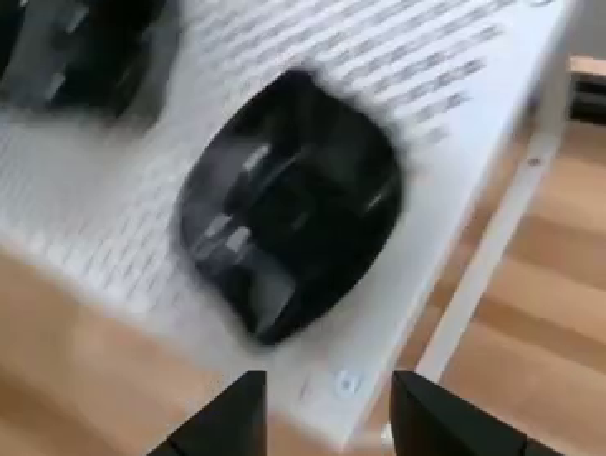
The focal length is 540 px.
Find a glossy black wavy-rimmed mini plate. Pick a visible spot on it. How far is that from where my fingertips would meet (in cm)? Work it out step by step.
Where the fingertips would meet: at (338, 392), depth: about 10.9 cm
Glossy black wavy-rimmed mini plate: at (292, 198), depth: about 20.0 cm
Ahead = object depth - fingertip depth = 20.0 - 10.9 = 9.1 cm
Right of the fingertips: about -0.8 cm
Down from the fingertips: about -5.6 cm
Distance = sqrt(ahead^2 + right^2 + down^2) = sqrt(9.1^2 + (-0.8)^2 + (-5.6)^2) = 10.7 cm
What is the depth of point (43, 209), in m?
0.29
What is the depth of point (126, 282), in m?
0.25
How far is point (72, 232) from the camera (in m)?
0.28
